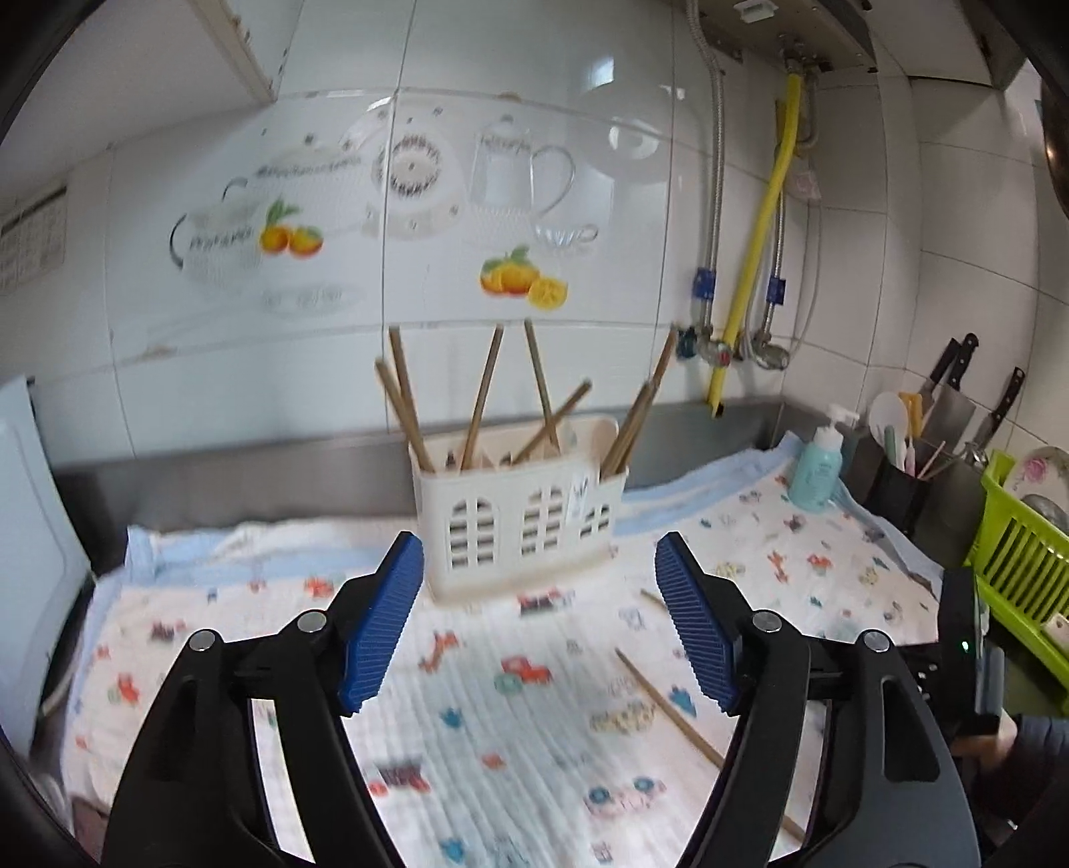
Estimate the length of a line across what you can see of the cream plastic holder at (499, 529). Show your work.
True size ≈ 15.0 cm
Edges: (511, 425), (534, 583)
Size in the image = √((534 - 511)² + (583 - 425)²) = 160 px
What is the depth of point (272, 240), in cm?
29.8
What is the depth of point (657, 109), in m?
0.38
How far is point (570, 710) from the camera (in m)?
0.26
